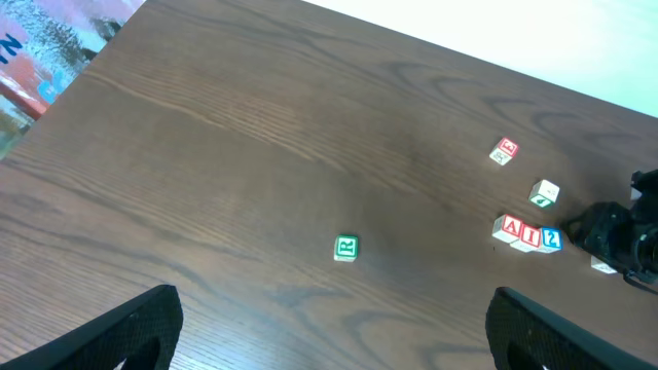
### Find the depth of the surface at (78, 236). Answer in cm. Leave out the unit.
48.0

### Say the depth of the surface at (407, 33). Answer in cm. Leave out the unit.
69.2

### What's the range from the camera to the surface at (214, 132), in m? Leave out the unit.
0.565

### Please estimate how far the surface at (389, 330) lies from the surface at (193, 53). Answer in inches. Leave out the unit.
23.2

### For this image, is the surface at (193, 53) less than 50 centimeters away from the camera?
No.

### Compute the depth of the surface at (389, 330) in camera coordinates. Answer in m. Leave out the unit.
0.462

